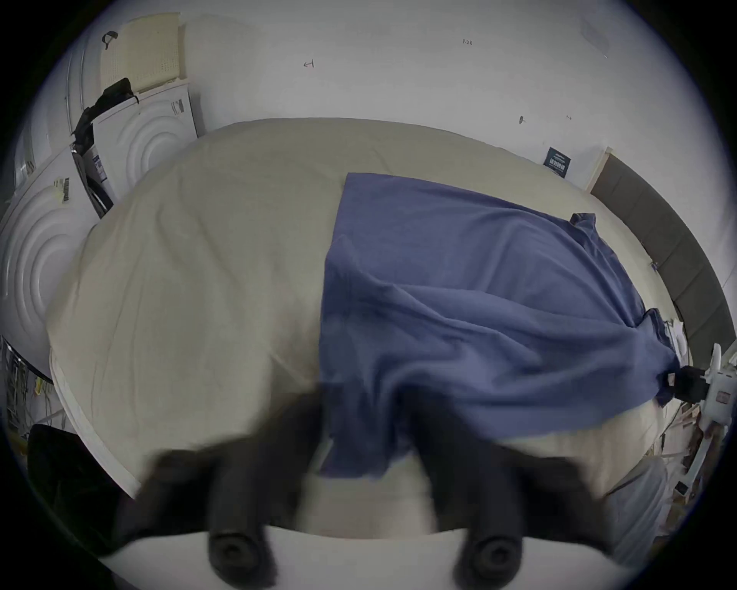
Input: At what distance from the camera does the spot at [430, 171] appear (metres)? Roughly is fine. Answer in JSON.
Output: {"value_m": 0.35}
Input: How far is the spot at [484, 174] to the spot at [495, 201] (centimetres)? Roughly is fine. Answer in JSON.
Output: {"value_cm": 20}
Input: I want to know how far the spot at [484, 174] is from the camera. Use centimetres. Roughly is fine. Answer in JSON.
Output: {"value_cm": 40}
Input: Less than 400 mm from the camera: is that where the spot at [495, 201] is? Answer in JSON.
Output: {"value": true}
